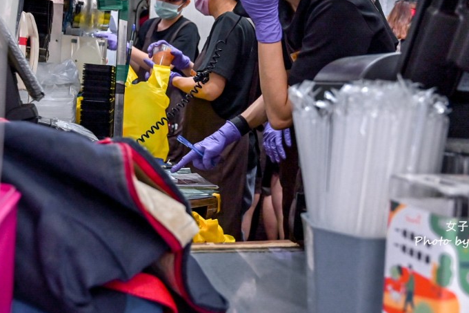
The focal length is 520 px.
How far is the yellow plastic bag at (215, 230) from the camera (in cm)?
103.7
